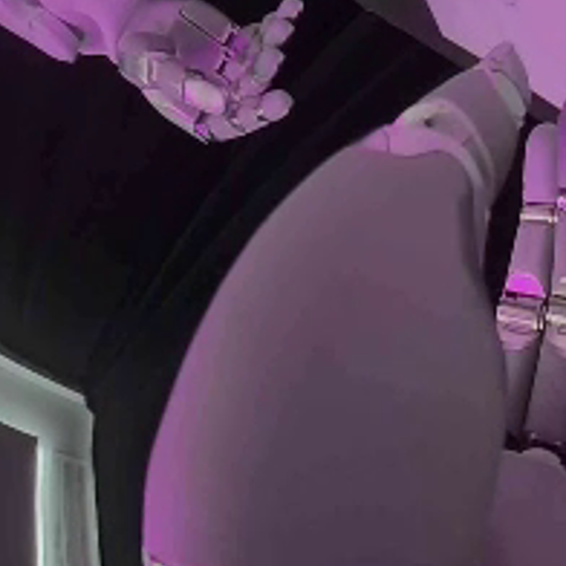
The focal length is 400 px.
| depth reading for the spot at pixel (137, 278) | 52.0 in |
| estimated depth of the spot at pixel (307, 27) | 34.2 in |
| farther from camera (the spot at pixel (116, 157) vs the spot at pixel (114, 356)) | the spot at pixel (114, 356) |
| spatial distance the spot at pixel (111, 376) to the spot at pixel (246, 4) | 44.2 in |
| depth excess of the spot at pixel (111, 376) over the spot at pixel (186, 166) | 14.4 in |
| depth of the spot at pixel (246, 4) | 32.4 in |
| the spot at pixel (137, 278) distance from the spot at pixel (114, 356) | 11.6 in |
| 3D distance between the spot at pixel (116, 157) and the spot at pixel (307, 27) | 23.2 in |
